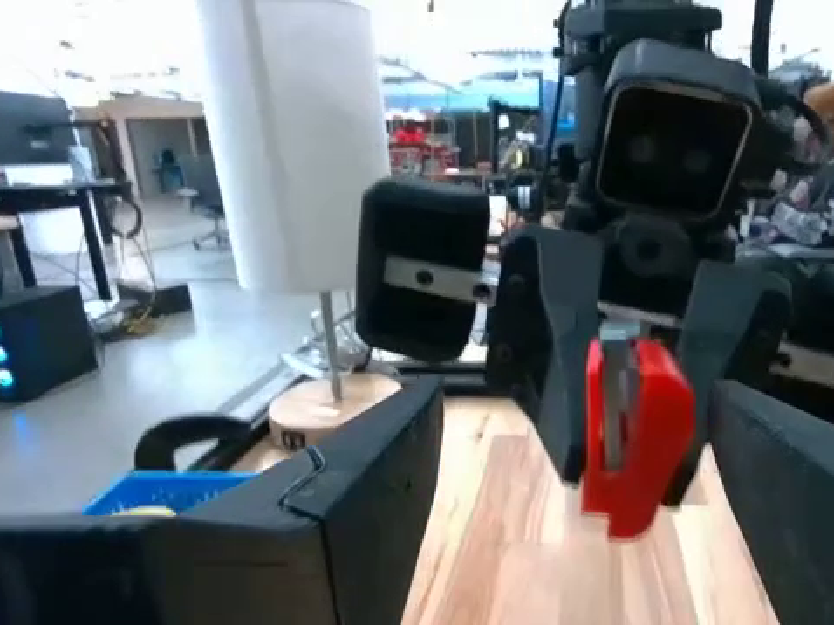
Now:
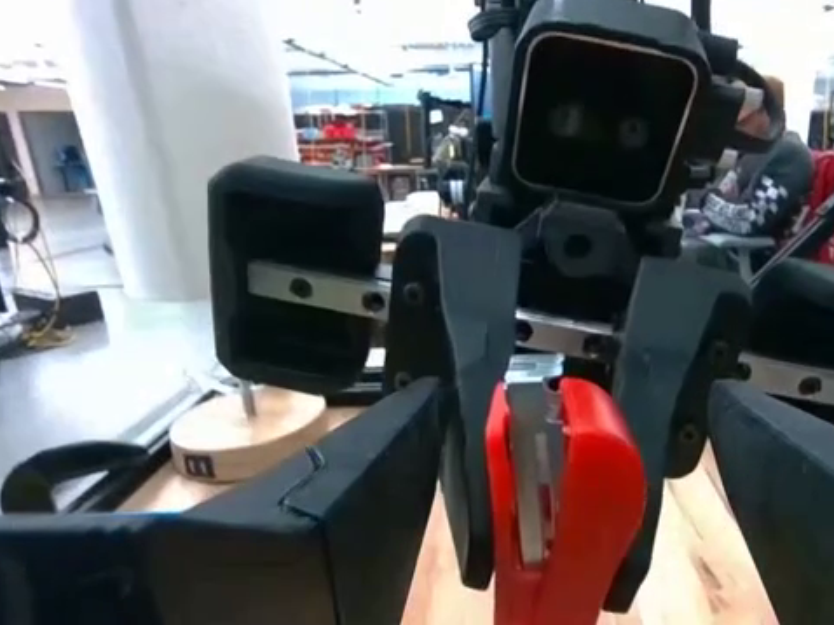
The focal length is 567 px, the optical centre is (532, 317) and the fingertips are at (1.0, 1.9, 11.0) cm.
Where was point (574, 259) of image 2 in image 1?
[645, 261]
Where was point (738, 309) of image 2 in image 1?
[780, 305]
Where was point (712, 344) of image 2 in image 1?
[757, 333]
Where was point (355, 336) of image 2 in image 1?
[463, 317]
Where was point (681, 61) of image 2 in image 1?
[738, 105]
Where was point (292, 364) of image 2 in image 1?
[416, 336]
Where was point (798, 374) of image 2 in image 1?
[833, 364]
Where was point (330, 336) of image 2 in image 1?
[445, 316]
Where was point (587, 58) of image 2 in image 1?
[661, 103]
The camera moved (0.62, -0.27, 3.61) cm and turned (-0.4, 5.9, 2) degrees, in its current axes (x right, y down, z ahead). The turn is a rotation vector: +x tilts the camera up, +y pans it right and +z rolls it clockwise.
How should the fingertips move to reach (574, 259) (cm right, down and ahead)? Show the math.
Match in image 1: (645, 261)
Lens distortion: small, but the shift is too small to rely on once the turn is undone
Depth by eye ~ 15.9 cm
Right of the camera = (x - centre x) * depth / focal length = (574 - 532) * 15.9 / 567 = 1.2 cm
Down from the camera = (y - centre y) * depth / focal length = (259 - 317) * 15.9 / 567 = -1.6 cm
Offset = (right, down, depth) - fingertips = (1.2, -1.6, 15.9) - (1.0, 1.9, 11.0) = (0.2, -3.5, 4.9) cm
Between the fingers? no
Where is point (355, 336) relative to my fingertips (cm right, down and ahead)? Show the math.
Match in image 1: (463, 317)
Lens distortion: small
With the camera's turn undone = (463, 317) rotated by (0.4, -5.9, -2) degrees = (403, 316)
Disparity in x = 403 - 355 = 48 px
Pixels from centre = 403 - 532 = -129 px
Depth = (focal length * move right - pixels from centre * move ahead) / disparity = (567 * 0.62 - (-129) * 3.61) / 48 = (351.54 - (-465.69)) / 48 = 817.23 / 48 = 17.0 cm
Right of the camera = (x - centre x) * depth / focal length = (355 - 532) * 17.0 / 567 = -5.3 cm
Down from the camera = (y - centre y) * depth / focal length = (336 - 317) * 17.0 / 567 = 0.6 cm
Offset = (right, down, depth) - fingertips = (-5.3, 0.6, 17.0) - (1.0, 1.9, 11.0) = (-6.3, -1.3, 6.0) cm
Between the fingers? no
